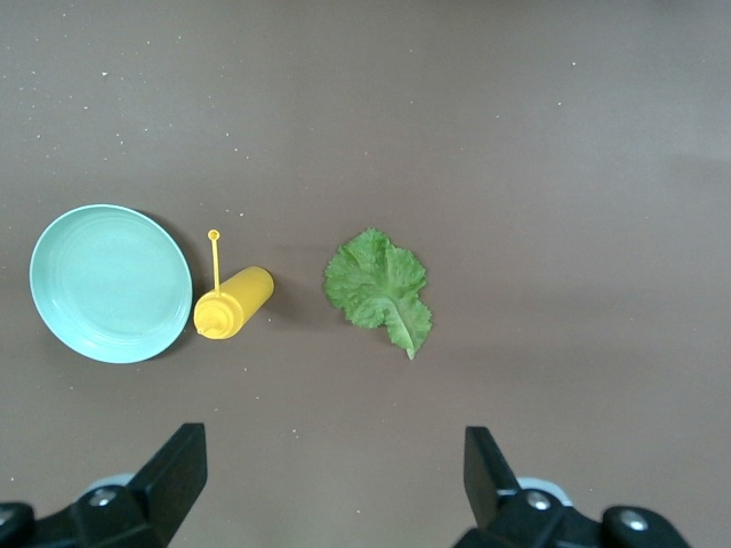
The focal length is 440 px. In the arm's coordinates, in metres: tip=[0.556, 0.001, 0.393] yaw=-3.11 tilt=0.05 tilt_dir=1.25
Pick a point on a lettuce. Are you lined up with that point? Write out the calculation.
Lettuce: pixel (374, 279)
Spot straight below the gripper: (362, 273)
Gap right in the image ≈ 0.015 m
Gap up in the image ≈ -0.006 m
Image right, in the arm's axes = (cos(yaw), sin(yaw)) = (cos(-3.11), sin(-3.11)) = (-1.000, -0.032)
Image up, in the arm's axes = (-sin(yaw), cos(yaw)) = (0.032, -1.000)
Move = gap right × image right + gap up × image up = 0.015 × (-1.000, -0.032) + (-0.006) × (0.032, -1.000) = (-0.015, 0.006) m
Goal = tip + move = (0.556, 0.001) + (-0.015, 0.006) = (0.541, 0.007) m
Distance to move = √((-0.015)² + 0.006²) = 0.016 m
Lined up (within 0.02 m)? 0.016 < 0.02, so yes
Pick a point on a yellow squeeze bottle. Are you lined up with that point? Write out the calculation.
Yellow squeeze bottle: pixel (226, 307)
Spot straight below the gripper: (362, 273)
Gap right in the image ≈ -0.123 m
Gap up in the image ≈ -0.009 m
Image right, in the arm's axes = (cos(yaw), sin(yaw)) = (cos(-3.11), sin(-3.11)) = (-1.000, -0.032)
Image up, in the arm's axes = (-sin(yaw), cos(yaw)) = (0.032, -1.000)
Move = gap right × image right + gap up × image up = -0.123 × (-1.000, -0.032) + (-0.009) × (0.032, -1.000) = (0.123, 0.013) m
Goal = tip + move = (0.556, 0.001) + (0.123, 0.013) = (0.679, 0.014) m
Distance to move = √(0.123² + 0.013²) = 0.124 m
Lined up (within 0.02 m)? 0.124 ≥ 0.02, so no
